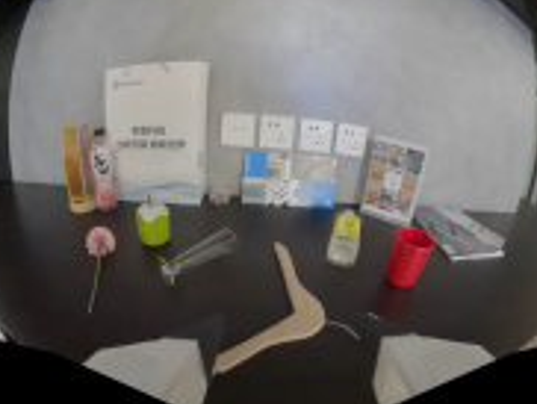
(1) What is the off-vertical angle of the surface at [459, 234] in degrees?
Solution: 89
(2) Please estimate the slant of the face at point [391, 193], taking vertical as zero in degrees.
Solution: 3
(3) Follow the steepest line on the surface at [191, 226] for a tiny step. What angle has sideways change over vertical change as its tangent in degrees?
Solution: 90
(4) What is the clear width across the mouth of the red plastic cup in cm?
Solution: 5.8
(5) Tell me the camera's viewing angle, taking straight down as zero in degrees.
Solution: 67
